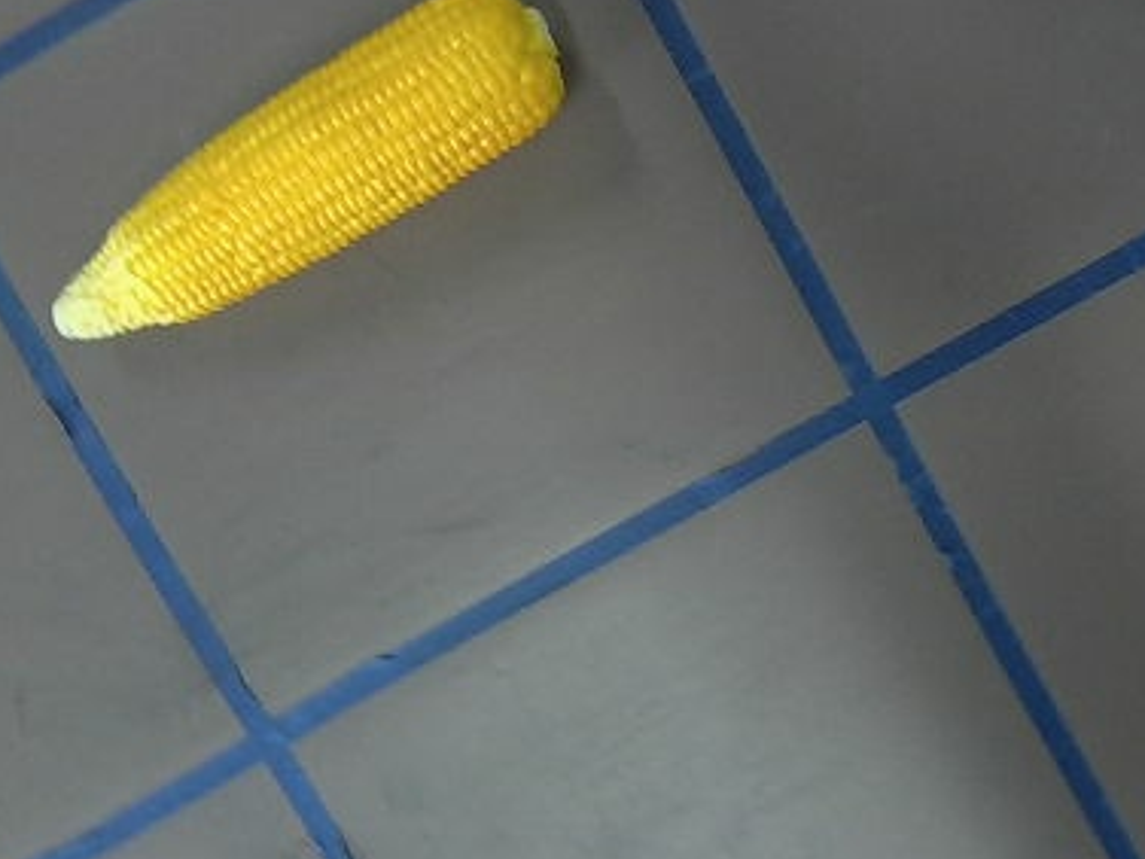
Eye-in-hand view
The estimated width of the corn is 0.048 metres.
The longest visible dimension of the corn is 0.187 metres.
